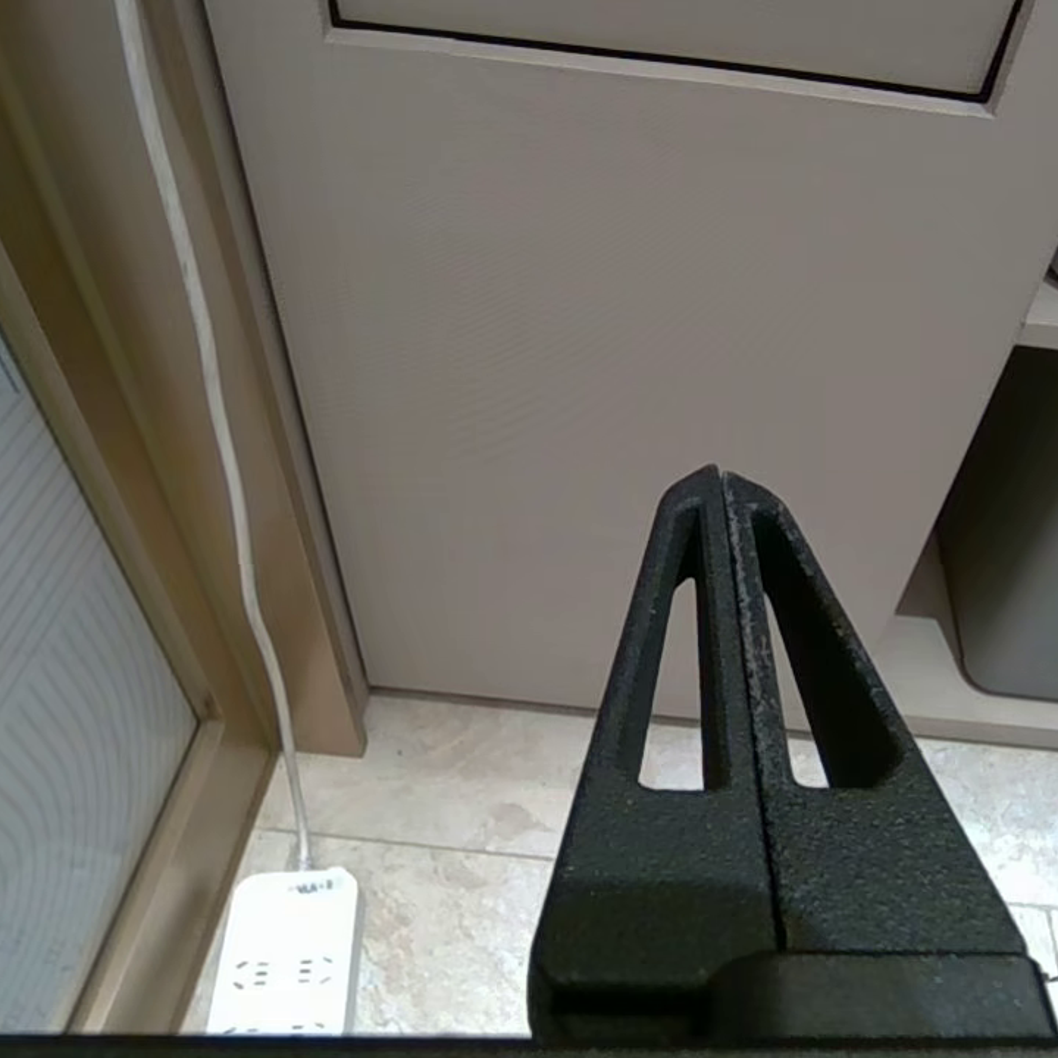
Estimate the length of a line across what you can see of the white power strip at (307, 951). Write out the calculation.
Physical size ≈ 9.7 cm
Endpoints: (222, 948), (356, 953)
Apparent size = √((356 - 222)² + (953 - 948)²) = 134 px
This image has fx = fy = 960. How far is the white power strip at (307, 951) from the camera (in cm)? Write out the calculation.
Depth = focal length × physical size / apparent size = 960 × 9.7 / 134 = 69.5 cm
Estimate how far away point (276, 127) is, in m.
0.47
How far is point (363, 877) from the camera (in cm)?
76.3
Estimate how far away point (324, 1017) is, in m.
0.67
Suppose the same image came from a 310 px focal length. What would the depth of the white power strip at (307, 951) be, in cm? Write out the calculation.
Depth = focal length × physical size / apparent size = 310 × 9.7 / 134 = 22.4 cm
